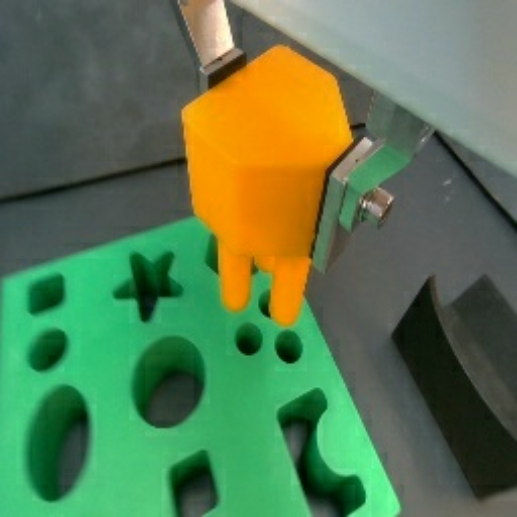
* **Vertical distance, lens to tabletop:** 271 mm.
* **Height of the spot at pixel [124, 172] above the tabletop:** 0 mm.
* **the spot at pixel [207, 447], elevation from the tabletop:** 50 mm.
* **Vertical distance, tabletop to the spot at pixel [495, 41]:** 249 mm.
